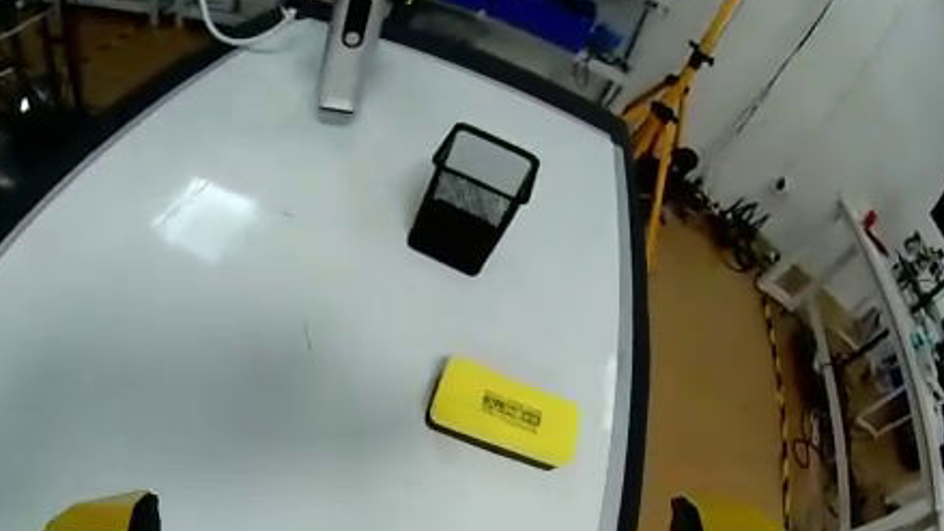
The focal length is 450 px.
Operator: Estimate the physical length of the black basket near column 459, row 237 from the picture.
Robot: about 11.8cm
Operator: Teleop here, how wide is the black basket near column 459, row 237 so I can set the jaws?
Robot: about 6.9cm
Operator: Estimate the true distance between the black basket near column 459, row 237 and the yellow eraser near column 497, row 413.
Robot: about 15.6cm
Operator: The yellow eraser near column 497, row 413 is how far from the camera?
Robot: about 30.3cm
